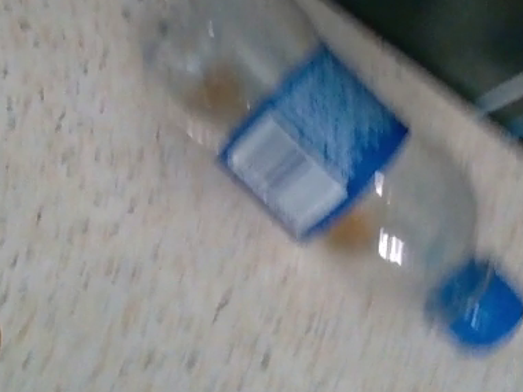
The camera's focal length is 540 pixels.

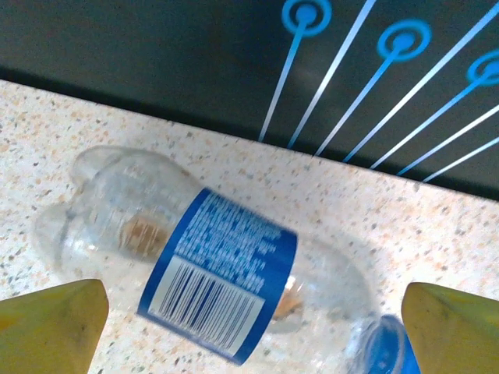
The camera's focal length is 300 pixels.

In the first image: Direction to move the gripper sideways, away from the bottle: left.
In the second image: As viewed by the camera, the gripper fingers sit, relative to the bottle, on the right.
